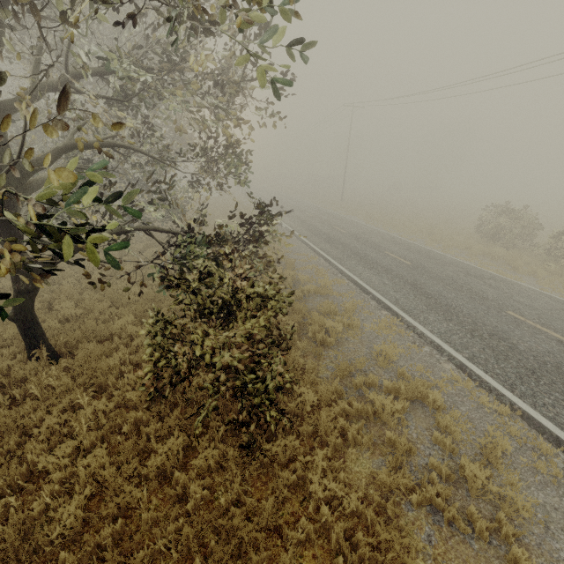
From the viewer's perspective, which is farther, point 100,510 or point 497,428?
point 497,428

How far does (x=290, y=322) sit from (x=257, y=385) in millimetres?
4276

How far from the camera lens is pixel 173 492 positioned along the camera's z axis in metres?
4.36

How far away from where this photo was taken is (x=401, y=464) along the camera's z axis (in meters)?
4.94

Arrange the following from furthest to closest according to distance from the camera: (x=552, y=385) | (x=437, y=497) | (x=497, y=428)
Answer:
(x=552, y=385)
(x=497, y=428)
(x=437, y=497)

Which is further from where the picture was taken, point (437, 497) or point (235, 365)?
point (437, 497)

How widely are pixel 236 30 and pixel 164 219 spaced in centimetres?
1232

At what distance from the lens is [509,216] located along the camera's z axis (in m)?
18.7

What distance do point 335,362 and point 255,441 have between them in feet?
11.0

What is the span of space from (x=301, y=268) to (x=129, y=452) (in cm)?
1050

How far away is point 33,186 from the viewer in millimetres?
6324

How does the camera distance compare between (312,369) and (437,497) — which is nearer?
(437,497)

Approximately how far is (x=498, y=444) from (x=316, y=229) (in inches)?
722

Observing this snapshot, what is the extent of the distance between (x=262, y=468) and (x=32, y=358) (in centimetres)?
588

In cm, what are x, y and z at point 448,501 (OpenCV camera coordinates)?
(259, 342, 439)

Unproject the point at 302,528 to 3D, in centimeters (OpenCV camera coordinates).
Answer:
(30, 355, 406)

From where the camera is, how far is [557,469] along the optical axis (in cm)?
477

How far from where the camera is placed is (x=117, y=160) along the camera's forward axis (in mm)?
9727

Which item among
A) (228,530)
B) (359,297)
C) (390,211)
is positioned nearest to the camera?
(228,530)

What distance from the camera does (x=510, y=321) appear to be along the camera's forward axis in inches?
363
